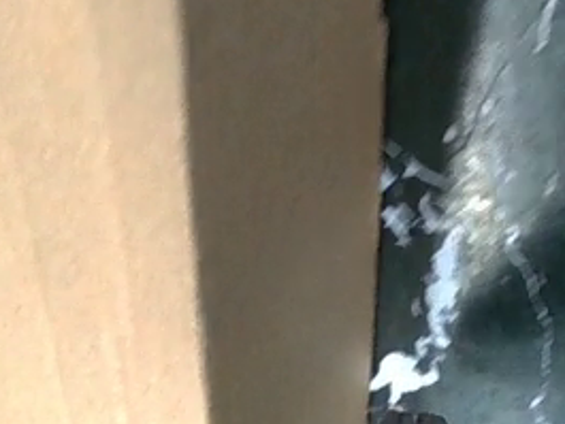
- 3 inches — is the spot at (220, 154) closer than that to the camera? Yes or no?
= no
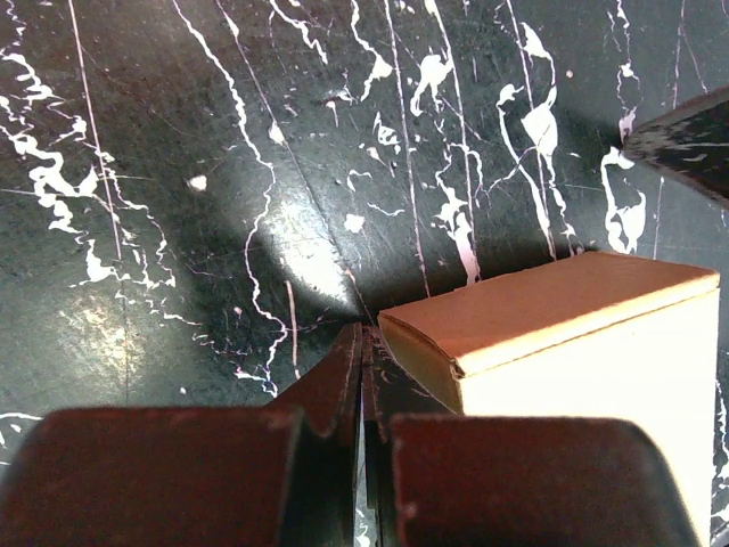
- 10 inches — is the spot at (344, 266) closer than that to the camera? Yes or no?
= yes
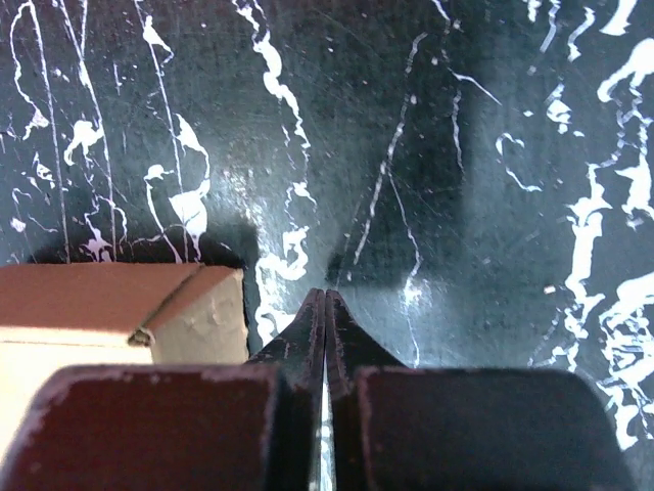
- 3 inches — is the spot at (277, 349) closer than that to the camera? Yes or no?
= no
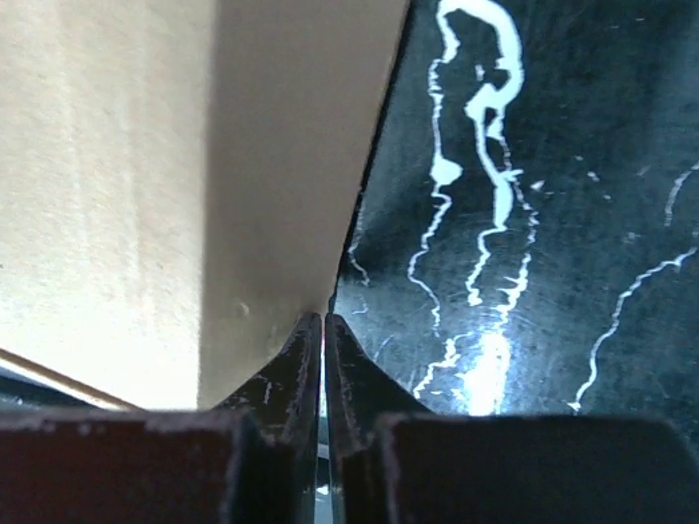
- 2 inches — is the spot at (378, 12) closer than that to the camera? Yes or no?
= no
